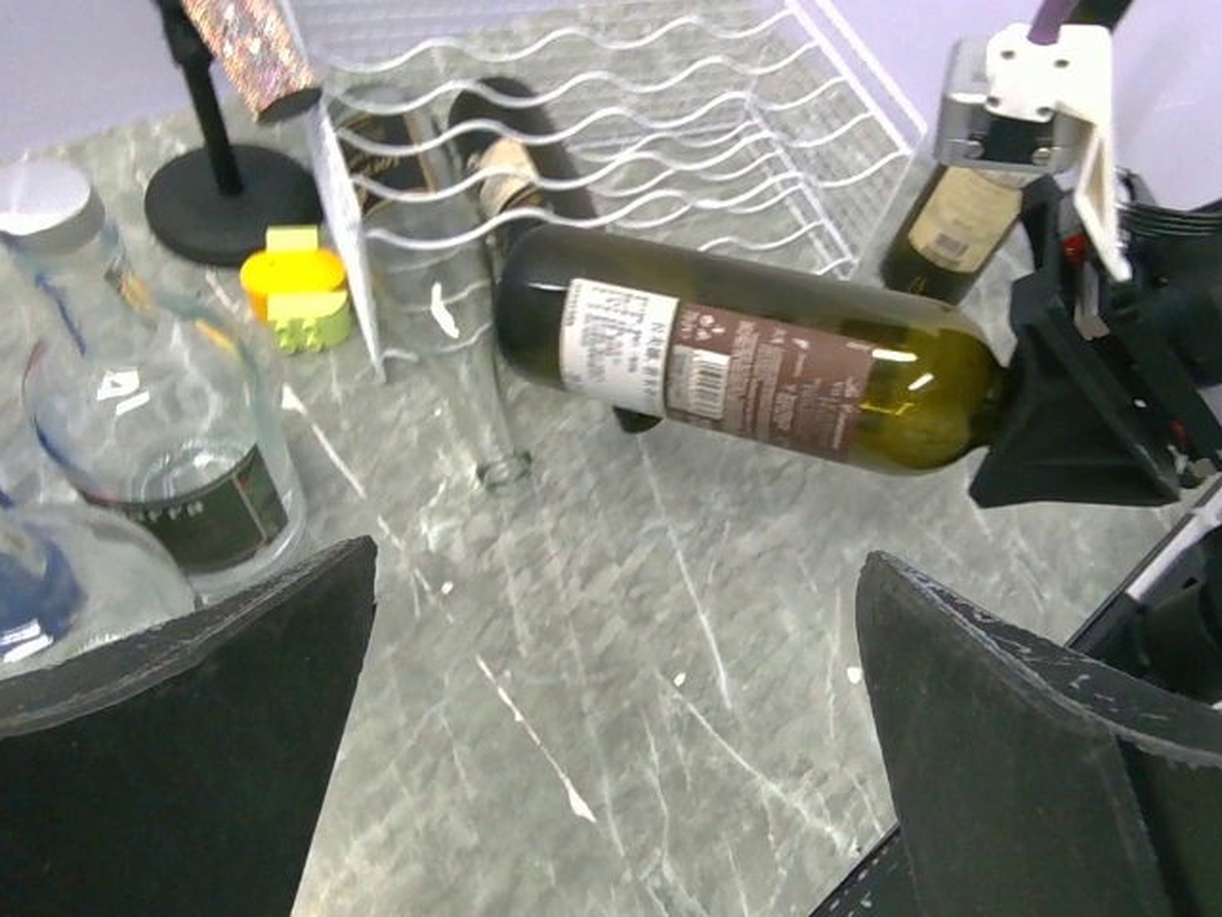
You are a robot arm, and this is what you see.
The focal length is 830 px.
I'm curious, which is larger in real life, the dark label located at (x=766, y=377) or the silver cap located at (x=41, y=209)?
the dark label
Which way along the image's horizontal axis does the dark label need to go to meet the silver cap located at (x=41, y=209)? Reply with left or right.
left
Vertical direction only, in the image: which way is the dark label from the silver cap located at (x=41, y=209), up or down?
down
